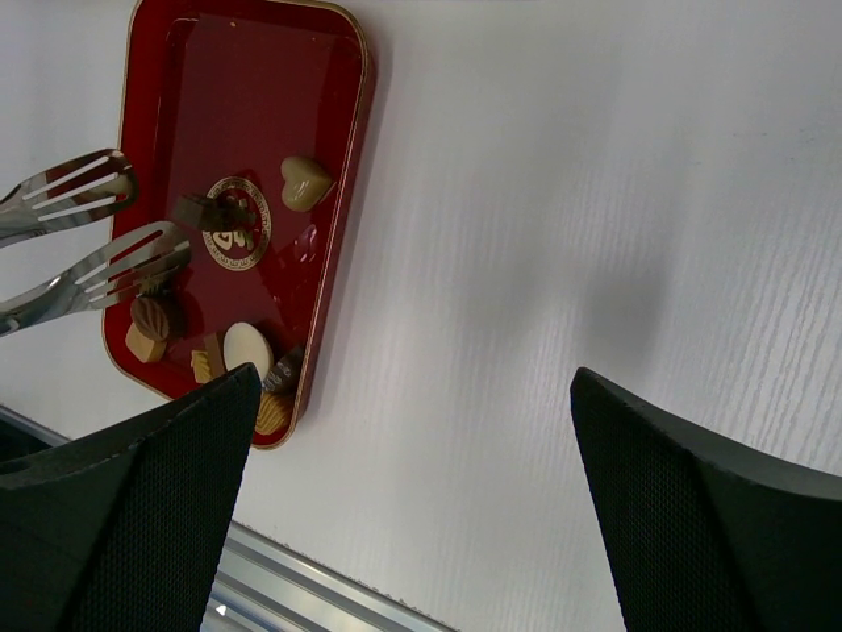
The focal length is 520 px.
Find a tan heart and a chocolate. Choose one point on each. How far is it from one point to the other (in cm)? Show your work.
Tan heart: pixel (308, 181), depth ≈ 27.1 cm
Chocolate: pixel (282, 381), depth ≈ 28.7 cm
Difference in the image plane ≈ 10.9 cm
Depth difference = 28.7 − 27.1 = 1.6 cm
Total distance = √(difference in the image plane² + depth difference²) = √(10.9² + 1.6²) = 11.0 cm
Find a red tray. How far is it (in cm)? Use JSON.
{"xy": [241, 84], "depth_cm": 29.2}
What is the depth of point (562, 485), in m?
0.246
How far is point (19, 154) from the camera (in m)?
0.392
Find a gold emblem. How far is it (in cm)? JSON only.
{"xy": [238, 250], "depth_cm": 31.0}
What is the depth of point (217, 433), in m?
0.119
